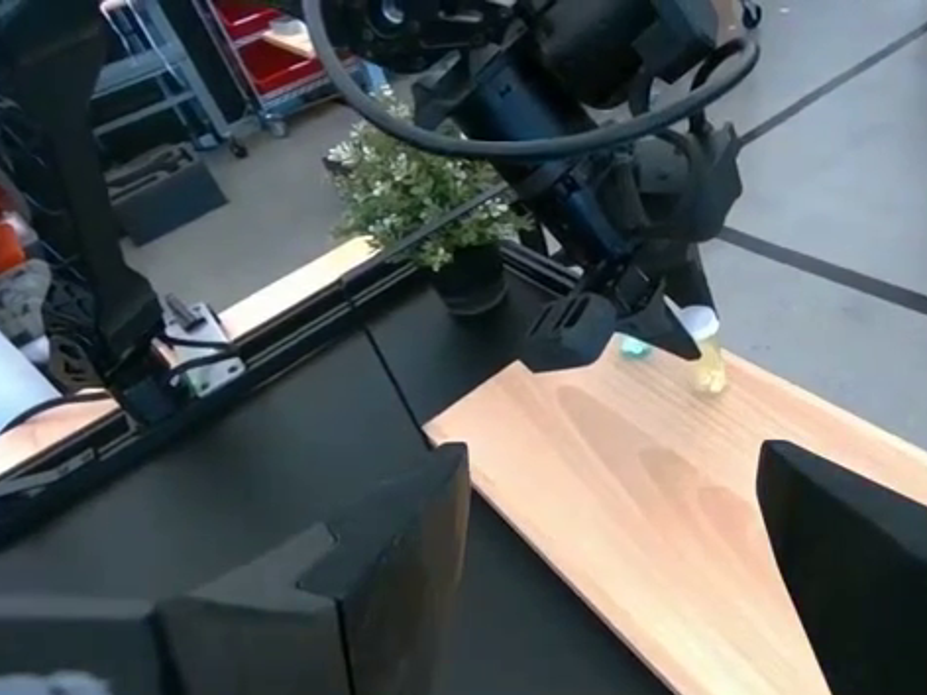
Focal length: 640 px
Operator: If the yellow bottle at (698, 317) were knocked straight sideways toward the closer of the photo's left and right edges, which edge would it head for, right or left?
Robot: right
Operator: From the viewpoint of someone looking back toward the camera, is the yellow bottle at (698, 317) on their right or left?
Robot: left
